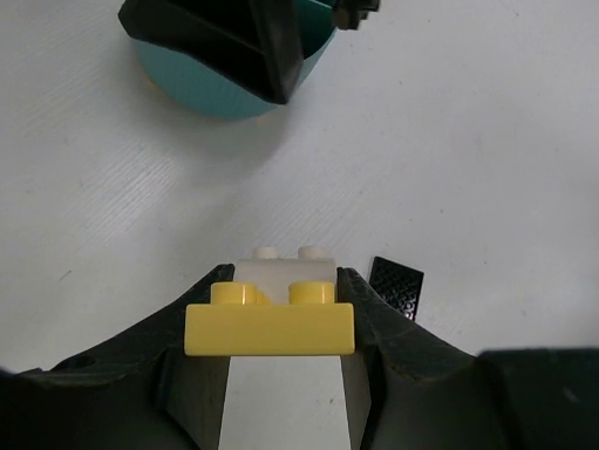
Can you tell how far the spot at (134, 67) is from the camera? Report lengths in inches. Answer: 14.3 inches
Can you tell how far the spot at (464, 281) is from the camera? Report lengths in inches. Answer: 16.4 inches
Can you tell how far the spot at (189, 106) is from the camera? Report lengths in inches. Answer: 13.6 inches
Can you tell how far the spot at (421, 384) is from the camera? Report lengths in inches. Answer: 1.7 inches
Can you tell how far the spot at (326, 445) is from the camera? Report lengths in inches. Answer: 13.6 inches
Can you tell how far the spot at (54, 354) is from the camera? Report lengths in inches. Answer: 12.0 inches
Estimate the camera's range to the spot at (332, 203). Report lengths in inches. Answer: 15.4 inches
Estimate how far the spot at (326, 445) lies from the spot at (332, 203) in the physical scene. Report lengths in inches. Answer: 7.6 inches
